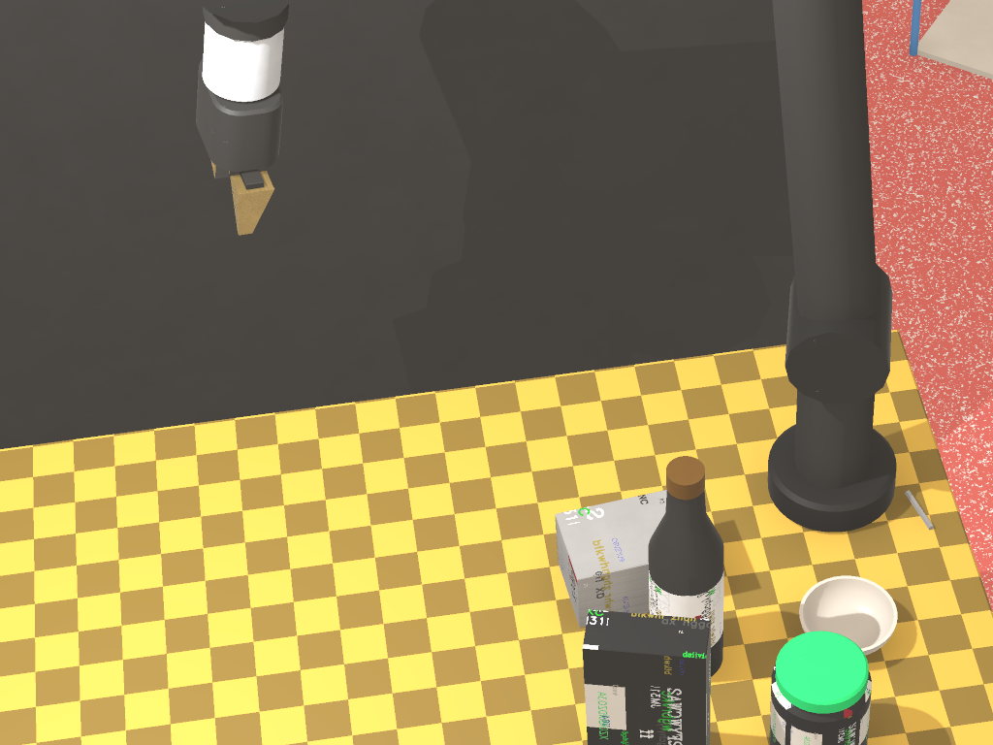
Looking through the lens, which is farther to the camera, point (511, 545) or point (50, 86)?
point (50, 86)

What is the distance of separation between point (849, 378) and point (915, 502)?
0.637 ft

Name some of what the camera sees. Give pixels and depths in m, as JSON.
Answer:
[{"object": "bowl", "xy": [850, 611], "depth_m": 2.219}, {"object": "bottle", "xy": [688, 555], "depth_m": 2.073}]

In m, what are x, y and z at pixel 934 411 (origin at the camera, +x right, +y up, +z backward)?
(0.533, -0.048, -3.237)

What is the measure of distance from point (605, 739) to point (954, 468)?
3.878ft

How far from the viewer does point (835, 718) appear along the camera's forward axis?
204.6cm

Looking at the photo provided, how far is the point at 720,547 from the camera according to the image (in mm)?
2091

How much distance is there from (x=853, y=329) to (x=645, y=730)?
359 millimetres

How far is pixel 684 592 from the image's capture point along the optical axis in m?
2.10

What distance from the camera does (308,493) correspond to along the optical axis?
234.9cm

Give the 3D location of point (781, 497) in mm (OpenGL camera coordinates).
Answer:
(245, -107, -2284)

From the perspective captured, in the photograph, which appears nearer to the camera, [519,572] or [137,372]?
[519,572]

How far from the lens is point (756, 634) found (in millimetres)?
2213

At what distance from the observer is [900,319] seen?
3.35 metres

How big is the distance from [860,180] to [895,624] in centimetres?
38.5

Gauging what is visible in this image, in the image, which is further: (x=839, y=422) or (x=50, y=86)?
(x=50, y=86)

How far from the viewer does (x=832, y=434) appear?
2.22 meters

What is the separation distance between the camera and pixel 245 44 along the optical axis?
2.01 metres
